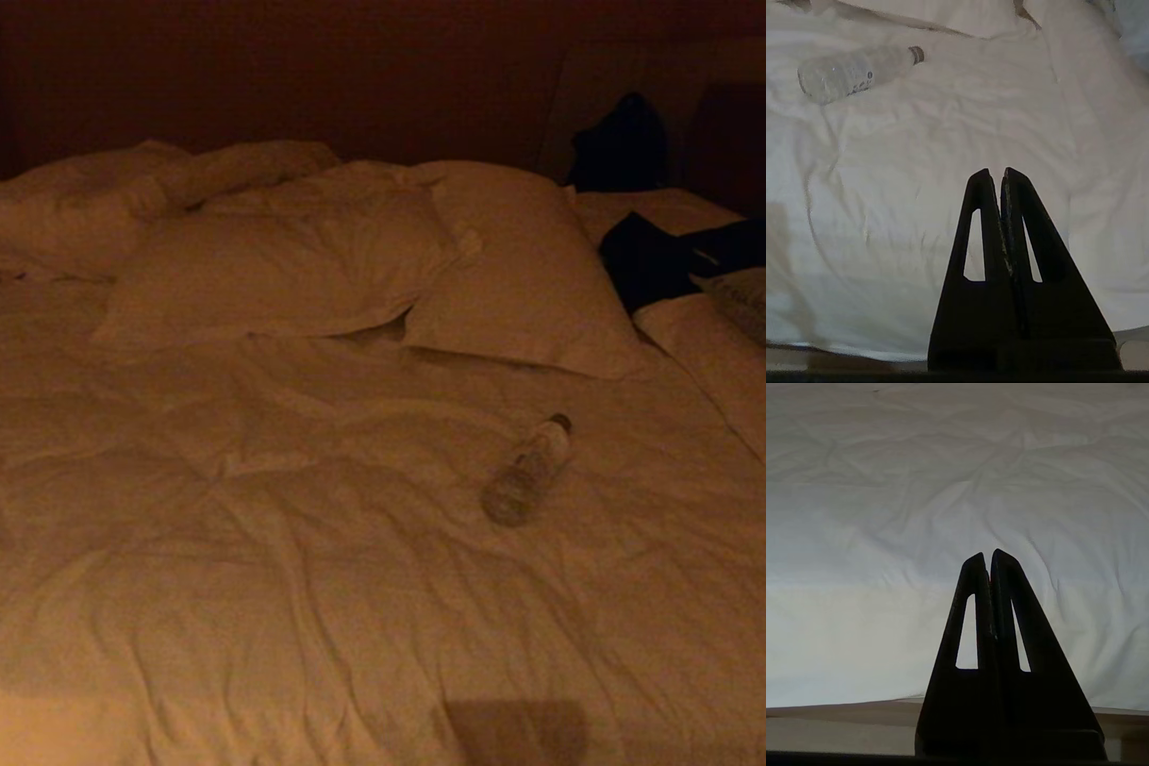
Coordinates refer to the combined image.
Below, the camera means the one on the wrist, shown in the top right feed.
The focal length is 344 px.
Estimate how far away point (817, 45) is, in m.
0.642
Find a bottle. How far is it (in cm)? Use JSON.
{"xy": [857, 72], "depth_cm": 52.0}
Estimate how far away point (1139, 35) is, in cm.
31.5
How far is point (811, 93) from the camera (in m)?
0.491
